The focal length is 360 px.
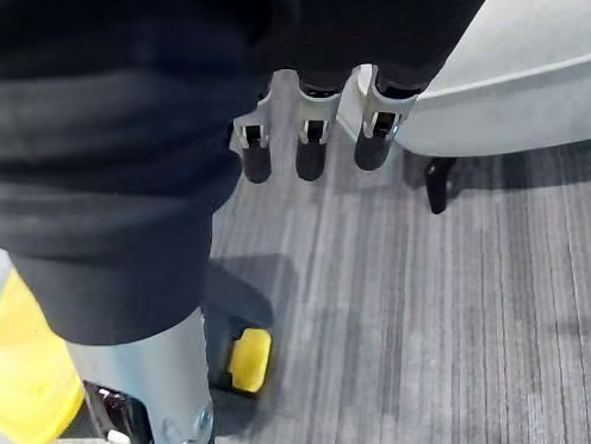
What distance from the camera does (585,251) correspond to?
0.57 meters

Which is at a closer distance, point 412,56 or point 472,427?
point 412,56

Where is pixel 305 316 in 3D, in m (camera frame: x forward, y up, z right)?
(0.752, -0.201, 0.022)

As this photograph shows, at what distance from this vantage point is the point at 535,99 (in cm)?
38.3

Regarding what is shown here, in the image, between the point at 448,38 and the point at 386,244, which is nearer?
the point at 448,38

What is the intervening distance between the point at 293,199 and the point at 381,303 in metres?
0.37

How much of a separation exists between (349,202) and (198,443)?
0.79 metres

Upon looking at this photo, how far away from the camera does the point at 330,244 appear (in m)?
0.81

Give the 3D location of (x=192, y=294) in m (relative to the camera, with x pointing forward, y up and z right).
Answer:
(0.057, -0.012, -0.017)

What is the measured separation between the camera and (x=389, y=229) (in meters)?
0.75

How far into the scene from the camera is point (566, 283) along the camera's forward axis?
566 mm

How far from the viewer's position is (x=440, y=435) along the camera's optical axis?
1.780ft

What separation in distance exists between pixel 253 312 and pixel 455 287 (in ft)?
1.17

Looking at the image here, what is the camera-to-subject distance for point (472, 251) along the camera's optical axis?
0.66 meters

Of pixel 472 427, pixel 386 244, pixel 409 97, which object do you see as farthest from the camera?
pixel 386 244

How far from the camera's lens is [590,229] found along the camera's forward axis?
0.58 metres

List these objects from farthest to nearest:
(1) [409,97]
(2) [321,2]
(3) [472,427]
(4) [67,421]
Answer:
(3) [472,427], (4) [67,421], (1) [409,97], (2) [321,2]

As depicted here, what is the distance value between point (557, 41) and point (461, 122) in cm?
10.5

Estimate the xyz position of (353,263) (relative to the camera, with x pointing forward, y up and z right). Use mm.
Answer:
(758, -87, 119)

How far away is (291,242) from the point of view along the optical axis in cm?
87.9

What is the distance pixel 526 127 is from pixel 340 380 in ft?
1.58

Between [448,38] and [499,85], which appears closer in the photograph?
[448,38]

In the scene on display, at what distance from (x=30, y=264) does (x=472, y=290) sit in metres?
0.68
